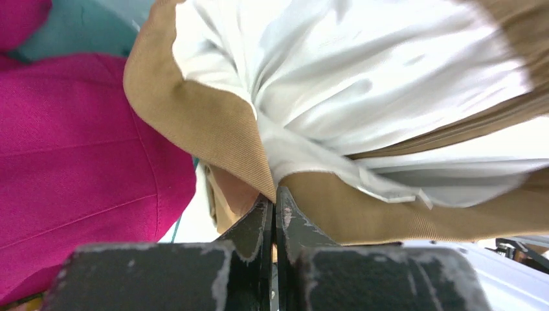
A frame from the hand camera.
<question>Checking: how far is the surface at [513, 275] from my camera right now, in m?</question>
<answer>0.288 m</answer>
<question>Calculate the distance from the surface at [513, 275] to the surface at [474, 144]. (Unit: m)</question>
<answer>0.217 m</answer>
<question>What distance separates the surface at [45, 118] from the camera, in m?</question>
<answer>0.144 m</answer>
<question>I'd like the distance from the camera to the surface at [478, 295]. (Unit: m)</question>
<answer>0.030 m</answer>
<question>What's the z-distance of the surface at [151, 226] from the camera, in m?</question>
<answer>0.186 m</answer>
